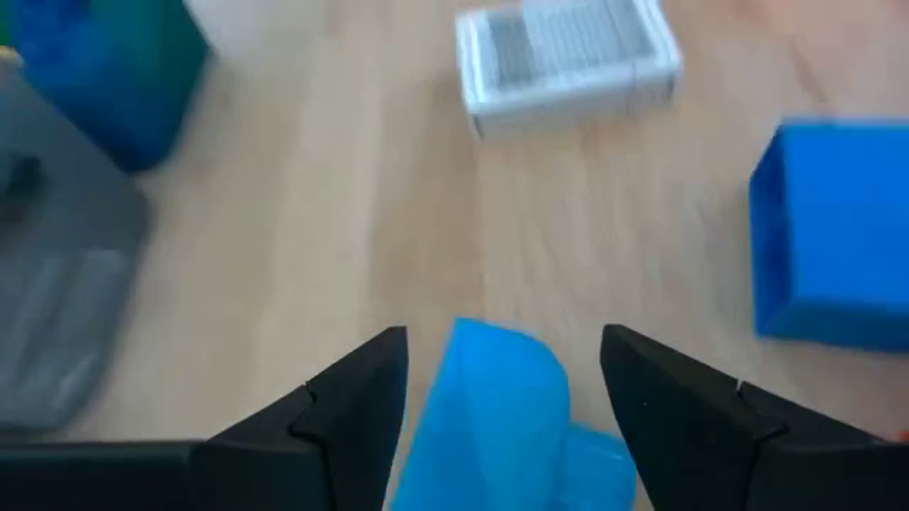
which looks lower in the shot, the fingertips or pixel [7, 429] pixel [7, 429]
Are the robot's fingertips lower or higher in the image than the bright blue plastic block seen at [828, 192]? lower
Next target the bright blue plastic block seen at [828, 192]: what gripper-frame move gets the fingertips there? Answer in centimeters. right by 9.7 cm, then up by 2.9 cm, then forward by 3.4 cm
